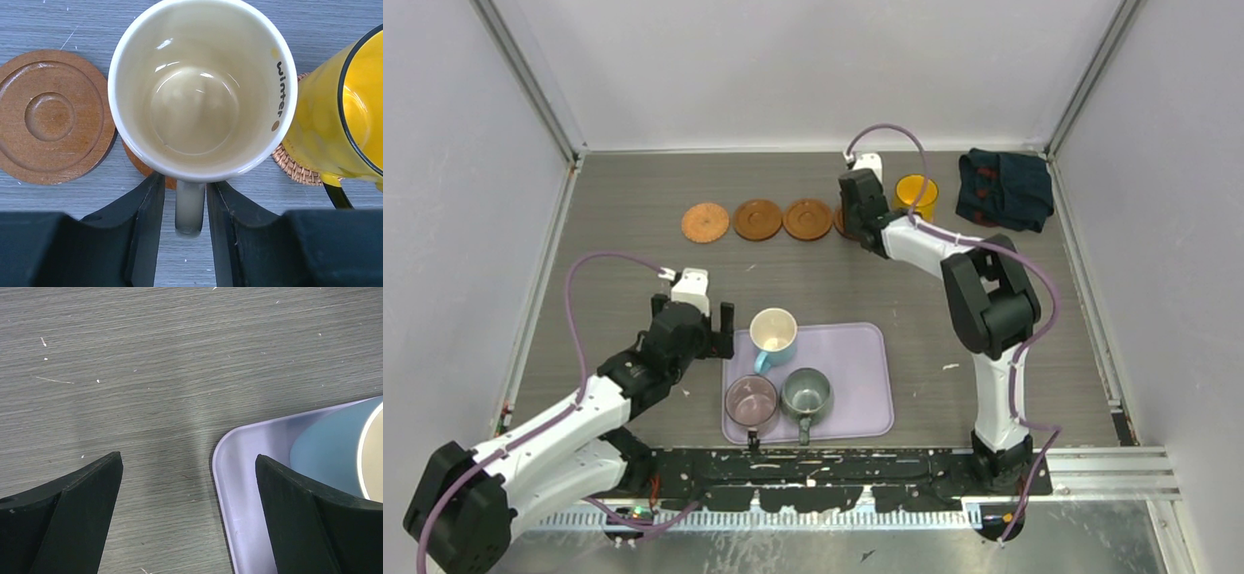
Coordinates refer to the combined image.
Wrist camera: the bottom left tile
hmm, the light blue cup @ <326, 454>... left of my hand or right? Right.
